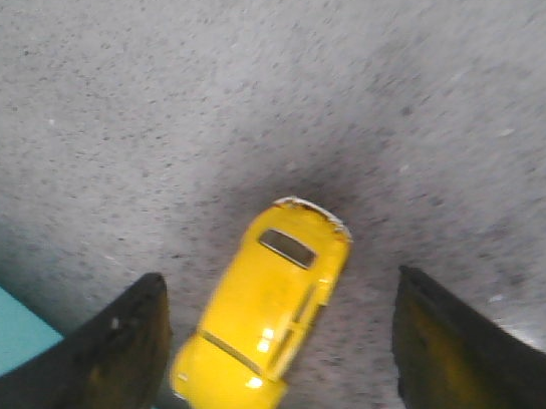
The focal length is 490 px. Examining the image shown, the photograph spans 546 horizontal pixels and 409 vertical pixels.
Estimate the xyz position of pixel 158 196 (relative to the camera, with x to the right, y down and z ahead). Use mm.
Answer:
(-59, -4, 257)

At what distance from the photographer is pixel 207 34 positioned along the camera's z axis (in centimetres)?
26.8

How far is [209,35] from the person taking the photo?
0.877 ft

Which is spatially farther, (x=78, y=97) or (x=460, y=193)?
(x=78, y=97)

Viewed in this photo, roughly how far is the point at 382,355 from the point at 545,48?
6.27 inches

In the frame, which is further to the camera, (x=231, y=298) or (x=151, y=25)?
(x=151, y=25)

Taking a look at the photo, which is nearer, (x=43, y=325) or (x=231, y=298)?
(x=231, y=298)

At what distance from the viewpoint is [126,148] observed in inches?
10.45

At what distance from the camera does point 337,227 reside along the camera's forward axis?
21.1cm

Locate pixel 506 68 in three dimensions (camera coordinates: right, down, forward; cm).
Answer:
(10.9, -6.4, 23.0)

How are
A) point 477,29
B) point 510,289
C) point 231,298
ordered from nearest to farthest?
point 231,298, point 510,289, point 477,29

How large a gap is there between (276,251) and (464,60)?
0.132 meters

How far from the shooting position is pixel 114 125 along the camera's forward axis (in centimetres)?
27.0

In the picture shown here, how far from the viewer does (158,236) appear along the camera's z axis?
25.3 cm

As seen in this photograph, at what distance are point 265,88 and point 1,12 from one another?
0.176 metres

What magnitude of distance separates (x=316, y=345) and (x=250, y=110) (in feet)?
0.393

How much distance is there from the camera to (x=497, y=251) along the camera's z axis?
217 mm

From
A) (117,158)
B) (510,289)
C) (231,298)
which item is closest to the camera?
(231,298)

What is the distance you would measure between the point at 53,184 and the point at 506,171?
0.229 metres

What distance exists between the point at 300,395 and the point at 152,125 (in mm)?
154

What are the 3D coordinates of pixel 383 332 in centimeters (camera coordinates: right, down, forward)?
(4.9, 5.7, 22.2)

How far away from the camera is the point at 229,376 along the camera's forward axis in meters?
0.187

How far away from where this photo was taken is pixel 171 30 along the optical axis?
0.273 m
